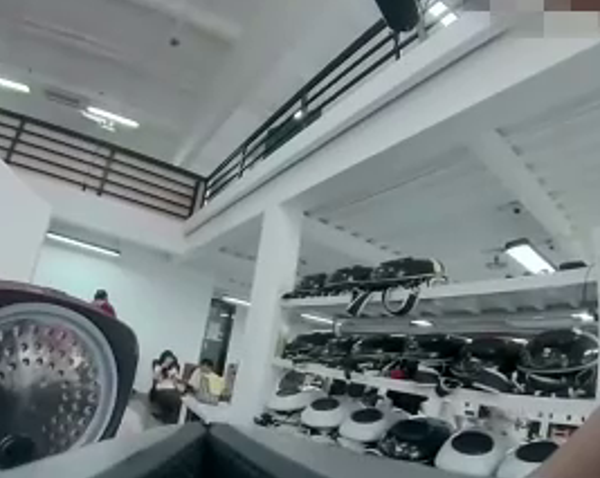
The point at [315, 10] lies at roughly 470cm from the camera.
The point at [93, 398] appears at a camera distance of 35cm.
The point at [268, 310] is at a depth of 253cm.
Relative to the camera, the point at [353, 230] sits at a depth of 387cm.
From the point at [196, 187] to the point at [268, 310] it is 334cm.
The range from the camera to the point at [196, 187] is 523cm.
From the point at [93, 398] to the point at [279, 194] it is 259cm.
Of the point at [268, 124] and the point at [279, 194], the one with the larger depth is the point at [268, 124].
